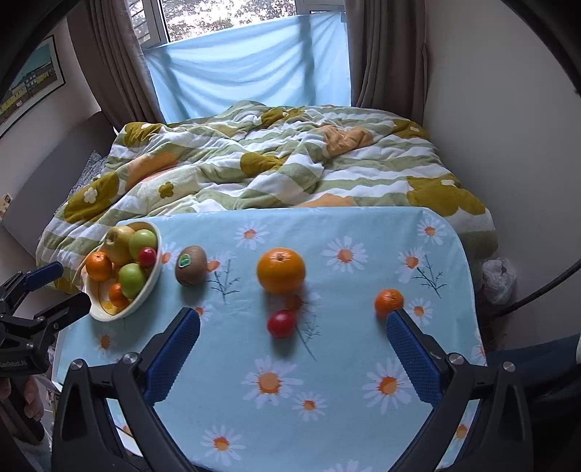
Suppose a detector swapped the horizontal pixel positions of the red fruit at [281, 323] and the kiwi at [192, 261], with x growing rightward. Would the x-value it gives the kiwi at [192, 261] be too large or too small? -> Too large.
Looking from the camera, where would a wedge on the red fruit at [281, 323] stop it from drifting sideways into the kiwi at [192, 261], left or right? -> Left.
